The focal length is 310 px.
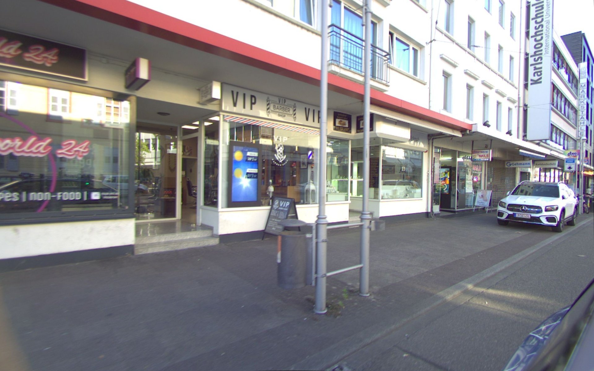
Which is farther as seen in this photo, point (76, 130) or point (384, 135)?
point (384, 135)

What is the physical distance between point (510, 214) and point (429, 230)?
12.1 feet

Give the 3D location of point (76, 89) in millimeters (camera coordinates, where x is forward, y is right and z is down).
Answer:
(4954, -3489, -1439)

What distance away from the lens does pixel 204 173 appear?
7.31m

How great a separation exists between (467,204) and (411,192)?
662 cm

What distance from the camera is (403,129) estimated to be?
30.7ft

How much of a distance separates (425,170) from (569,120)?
32.8 metres

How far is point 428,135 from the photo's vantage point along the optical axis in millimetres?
12193

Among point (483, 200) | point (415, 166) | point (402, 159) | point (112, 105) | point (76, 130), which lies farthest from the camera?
point (483, 200)

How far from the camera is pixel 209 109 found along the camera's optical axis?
667 centimetres

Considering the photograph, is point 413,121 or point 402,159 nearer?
point 413,121

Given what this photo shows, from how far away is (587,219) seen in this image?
13857 millimetres

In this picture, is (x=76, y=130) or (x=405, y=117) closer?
(x=76, y=130)

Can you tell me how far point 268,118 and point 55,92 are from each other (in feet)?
13.2

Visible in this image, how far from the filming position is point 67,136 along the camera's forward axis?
4.90 meters

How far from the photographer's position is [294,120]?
25.5 ft

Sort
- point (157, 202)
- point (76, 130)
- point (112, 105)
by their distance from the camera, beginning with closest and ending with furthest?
point (76, 130), point (112, 105), point (157, 202)

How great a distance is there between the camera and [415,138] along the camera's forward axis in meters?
11.5

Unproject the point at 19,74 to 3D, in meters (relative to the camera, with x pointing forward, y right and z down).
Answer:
(4.50, -4.01, -1.52)

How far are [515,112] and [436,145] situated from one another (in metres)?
11.9

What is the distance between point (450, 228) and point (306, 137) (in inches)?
216

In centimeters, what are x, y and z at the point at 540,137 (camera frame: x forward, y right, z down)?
(2137, 1724, -298)

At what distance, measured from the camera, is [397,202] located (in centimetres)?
1116
